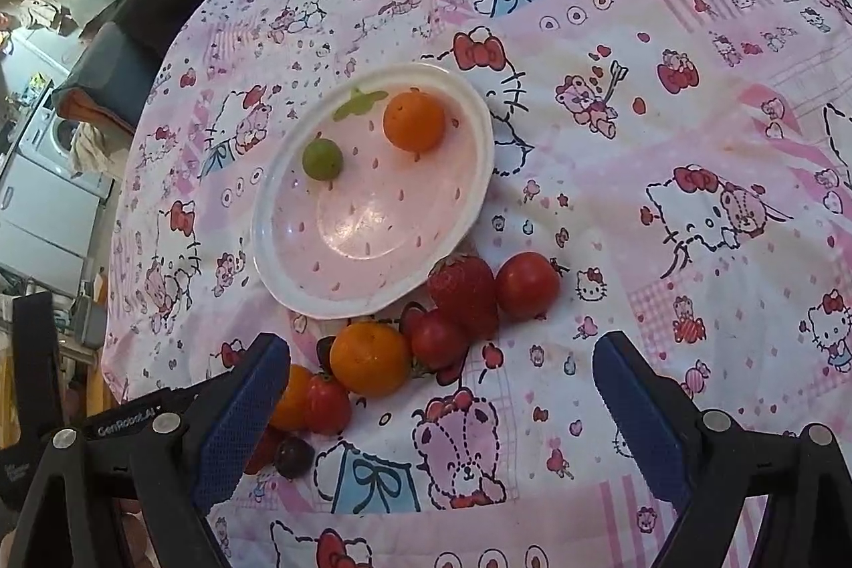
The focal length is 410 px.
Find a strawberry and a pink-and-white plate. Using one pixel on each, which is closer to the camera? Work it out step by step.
Strawberry: pixel (459, 281), depth ≈ 19.5 cm
Pink-and-white plate: pixel (340, 248), depth ≈ 28.7 cm
Comparison: 19.5 < 28.7
Closer to the camera: strawberry
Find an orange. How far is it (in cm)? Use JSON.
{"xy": [370, 354], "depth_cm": 20.7}
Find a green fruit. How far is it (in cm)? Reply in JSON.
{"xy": [322, 158], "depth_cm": 30.5}
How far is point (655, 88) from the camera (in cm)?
21.2
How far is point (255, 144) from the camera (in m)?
0.352
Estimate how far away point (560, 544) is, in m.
0.130
